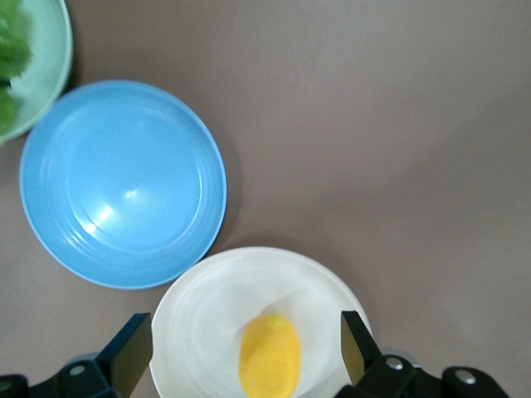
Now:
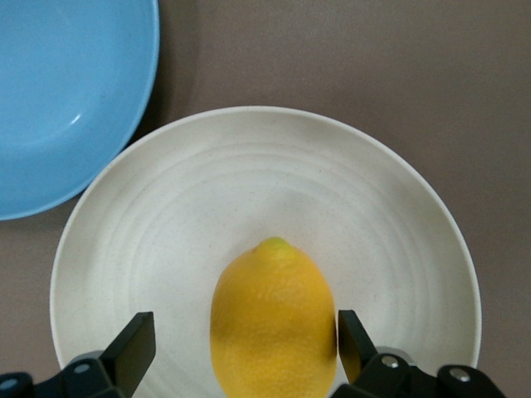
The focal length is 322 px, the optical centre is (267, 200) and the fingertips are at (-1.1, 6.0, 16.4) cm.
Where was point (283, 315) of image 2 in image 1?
[277, 354]
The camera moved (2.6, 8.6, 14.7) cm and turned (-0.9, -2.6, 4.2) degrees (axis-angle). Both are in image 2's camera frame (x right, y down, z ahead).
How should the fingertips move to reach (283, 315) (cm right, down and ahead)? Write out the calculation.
Same point in image 1: (277, 354)
Lens distortion: small, but the parallax is too slight for a reliable depth
Depth by eye ~ 13.4 cm
Right of the camera = (x - centre x) * depth / focal length = (283 - 267) * 13.4 / 322 = 0.7 cm
Down from the camera = (y - centre y) * depth / focal length = (315 - 200) * 13.4 / 322 = 4.8 cm
From the fingertips = (right, down, depth) - fingertips = (0.7, 4.8, 13.4) - (-1.1, 6.0, 16.4) = (1.8, -1.2, -3.0) cm
Is that point where the fingertips would close? maybe
